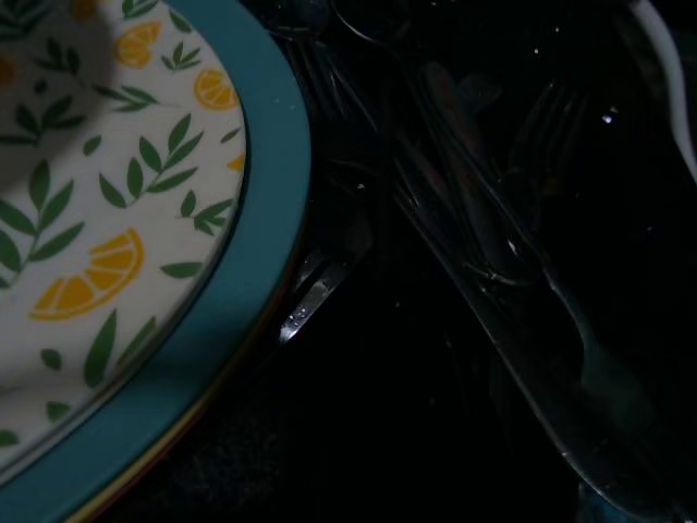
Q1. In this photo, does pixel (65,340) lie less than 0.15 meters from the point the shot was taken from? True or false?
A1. True.

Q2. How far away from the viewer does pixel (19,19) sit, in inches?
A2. 5.1

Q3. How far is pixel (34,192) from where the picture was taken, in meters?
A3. 0.104

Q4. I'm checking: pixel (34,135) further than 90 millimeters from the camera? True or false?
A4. True.

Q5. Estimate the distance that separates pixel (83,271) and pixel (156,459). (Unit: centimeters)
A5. 4.6

